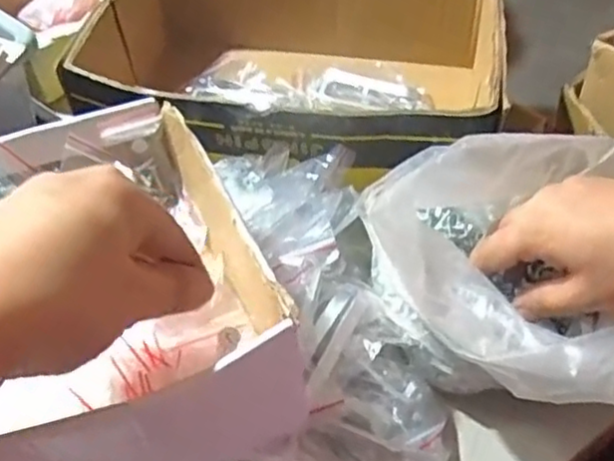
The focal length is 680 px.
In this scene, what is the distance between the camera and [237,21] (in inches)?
27.57

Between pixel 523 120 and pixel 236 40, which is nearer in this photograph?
pixel 236 40

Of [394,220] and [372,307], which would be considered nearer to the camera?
[394,220]

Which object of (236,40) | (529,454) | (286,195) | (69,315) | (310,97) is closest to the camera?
(69,315)

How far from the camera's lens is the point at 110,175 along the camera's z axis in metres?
0.249

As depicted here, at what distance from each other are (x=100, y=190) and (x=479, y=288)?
0.754 ft

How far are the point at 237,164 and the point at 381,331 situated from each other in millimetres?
171

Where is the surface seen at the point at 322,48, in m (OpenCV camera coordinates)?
(0.016, -0.193, 0.715)

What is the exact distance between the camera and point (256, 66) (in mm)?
676

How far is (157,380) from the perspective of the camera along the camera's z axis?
12.02 inches

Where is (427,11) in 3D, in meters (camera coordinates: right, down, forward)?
(0.120, -0.219, 0.669)

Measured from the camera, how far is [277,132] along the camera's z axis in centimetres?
51.6

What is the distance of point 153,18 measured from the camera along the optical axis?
695mm

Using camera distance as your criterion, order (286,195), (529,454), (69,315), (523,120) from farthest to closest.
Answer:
(523,120), (286,195), (529,454), (69,315)

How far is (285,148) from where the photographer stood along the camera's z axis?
527mm

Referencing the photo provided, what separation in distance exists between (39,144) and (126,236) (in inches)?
7.96

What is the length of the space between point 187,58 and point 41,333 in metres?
0.561

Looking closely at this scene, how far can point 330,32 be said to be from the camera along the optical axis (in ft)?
2.299

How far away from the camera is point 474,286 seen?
0.387 metres

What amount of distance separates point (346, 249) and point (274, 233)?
7.4 centimetres

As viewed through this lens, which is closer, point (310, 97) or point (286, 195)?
point (286, 195)

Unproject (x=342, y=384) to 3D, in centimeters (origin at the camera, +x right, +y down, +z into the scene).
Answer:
(2.1, 9.3, 41.0)

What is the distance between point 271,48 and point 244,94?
9.1cm
